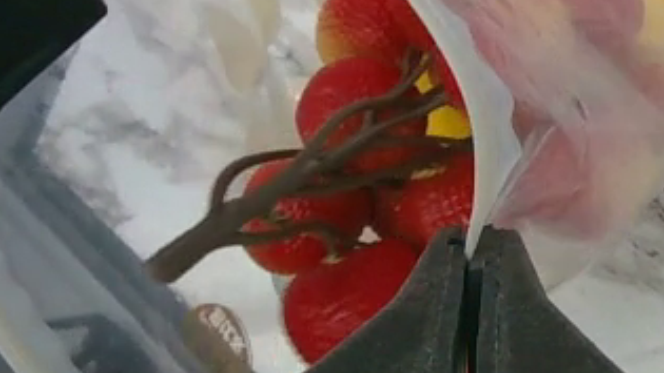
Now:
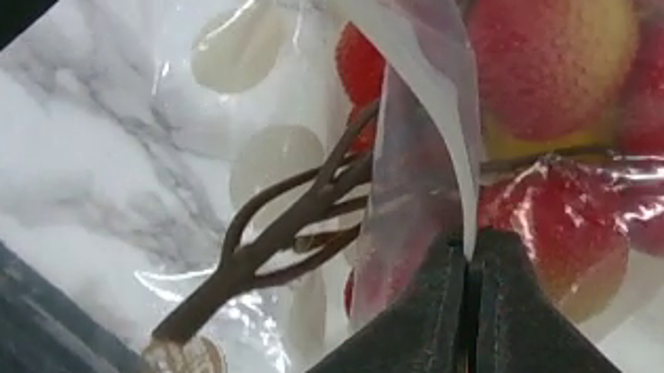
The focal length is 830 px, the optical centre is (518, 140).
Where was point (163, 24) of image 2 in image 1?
hidden
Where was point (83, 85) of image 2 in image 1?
hidden
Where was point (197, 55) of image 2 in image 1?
hidden
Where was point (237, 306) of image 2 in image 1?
out of view
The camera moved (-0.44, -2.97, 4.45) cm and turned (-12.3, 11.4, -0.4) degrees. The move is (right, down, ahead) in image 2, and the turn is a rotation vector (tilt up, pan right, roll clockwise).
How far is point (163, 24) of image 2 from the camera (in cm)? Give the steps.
Same point in image 1: hidden, so can't triangulate
Depth: about 34.7 cm
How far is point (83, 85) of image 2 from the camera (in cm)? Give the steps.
Same point in image 1: hidden, so can't triangulate
Depth: about 36.3 cm
